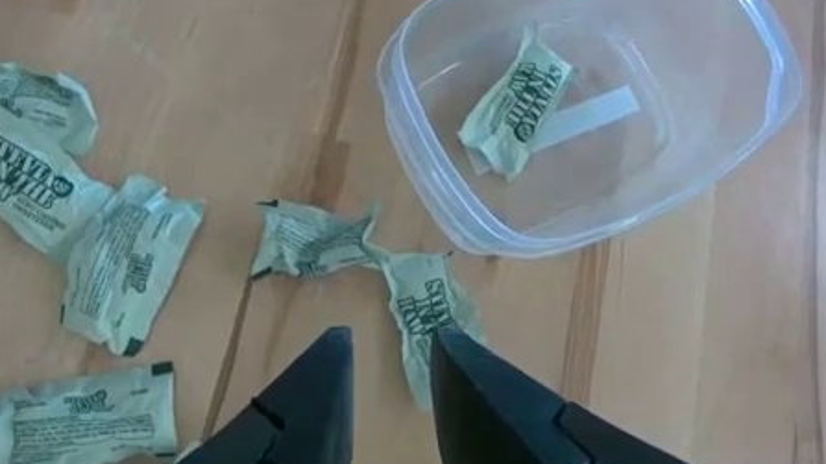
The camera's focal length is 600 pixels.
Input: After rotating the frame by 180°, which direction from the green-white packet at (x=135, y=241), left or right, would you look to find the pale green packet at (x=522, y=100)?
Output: Left
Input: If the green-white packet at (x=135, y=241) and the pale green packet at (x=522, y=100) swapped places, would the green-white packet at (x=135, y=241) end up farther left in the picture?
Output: No
